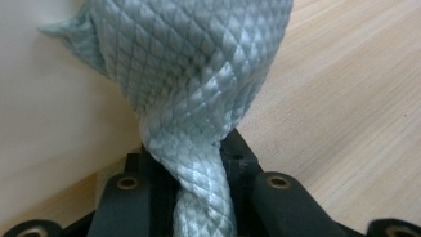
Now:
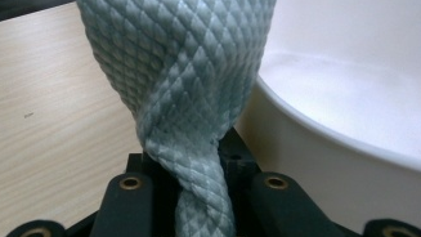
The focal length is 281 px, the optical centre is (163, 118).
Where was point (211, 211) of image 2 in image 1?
moved
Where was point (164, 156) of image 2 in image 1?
moved
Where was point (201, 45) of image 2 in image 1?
moved
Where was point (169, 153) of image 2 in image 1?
moved
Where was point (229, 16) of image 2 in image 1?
moved
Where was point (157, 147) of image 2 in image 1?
moved
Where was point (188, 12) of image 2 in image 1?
moved
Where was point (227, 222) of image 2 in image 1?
moved
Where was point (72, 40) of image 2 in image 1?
out of view
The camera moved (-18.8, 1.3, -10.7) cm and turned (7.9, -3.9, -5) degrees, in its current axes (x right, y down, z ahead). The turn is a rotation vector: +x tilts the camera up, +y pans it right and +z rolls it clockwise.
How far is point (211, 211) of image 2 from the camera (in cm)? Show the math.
In image 1: it moved, so can't triangulate
Estimated depth ≈ 7.1 cm
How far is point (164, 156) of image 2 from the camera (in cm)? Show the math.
In image 1: it moved, so can't triangulate
Estimated depth ≈ 7.4 cm
